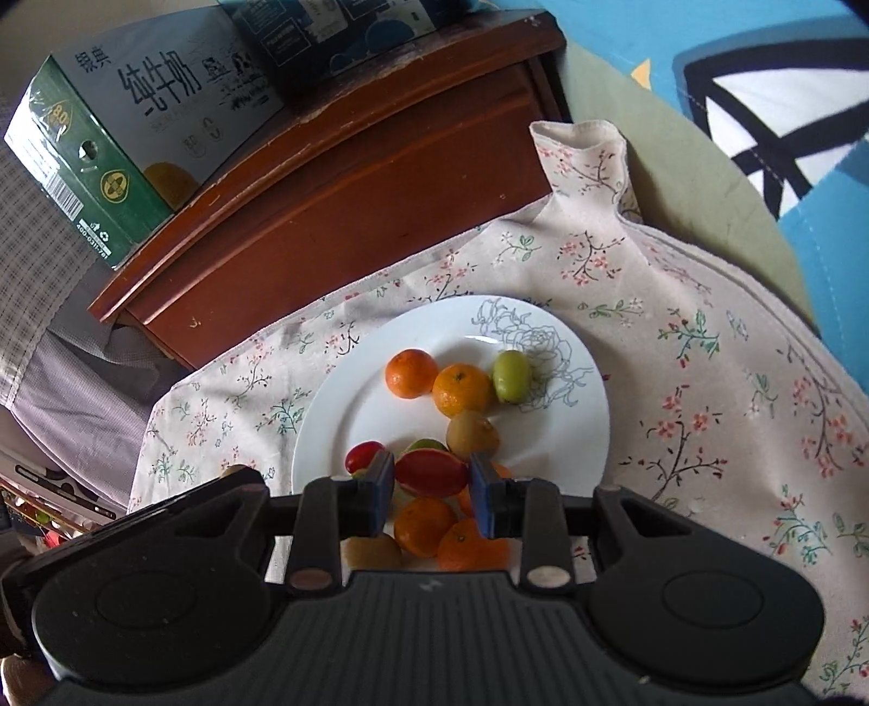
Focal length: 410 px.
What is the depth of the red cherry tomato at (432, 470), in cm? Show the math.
True size ~ 1.6 cm
Edge pixels: (430, 496), (434, 449)
Apparent size = sqrt((434 - 430)**2 + (496 - 449)**2) = 47 px
Depth = focal length * true size / apparent size = 410 * 1.6 / 47 = 14.0 cm
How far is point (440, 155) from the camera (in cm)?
27.3
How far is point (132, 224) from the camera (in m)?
0.256
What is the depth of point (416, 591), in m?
0.054
